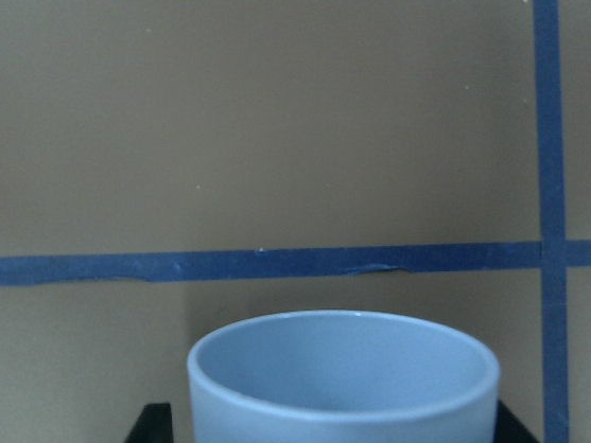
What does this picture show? A light blue, round, open-topped container like a cup or bowl sits at the bottom of the view, on a grey-brown surface marked with dark blue lines.
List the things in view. Light blue round container, grey-brown surface, dark blue lines, dark gripper tips
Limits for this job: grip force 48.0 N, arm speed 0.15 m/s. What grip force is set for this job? 48.0 N
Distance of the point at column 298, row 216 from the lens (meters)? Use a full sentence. From where the picture was taken, the point at column 298, row 216 is about 0.170 m away.
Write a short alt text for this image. A pale blue cup-like container near crossing blue lines on a plain grey-brown surface.
